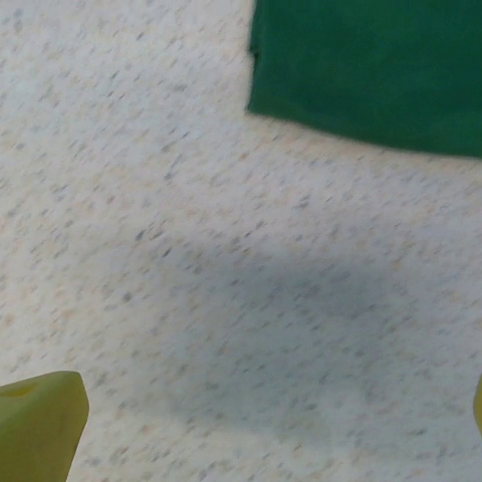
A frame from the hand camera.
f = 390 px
**Question:** How much should the end effector move right or left, up or down, and forward or back to get to the green cloth at <465, 77>, in centimetres?
**Answer:** 12.2 cm right, 5.8 cm up, 20.7 cm forward

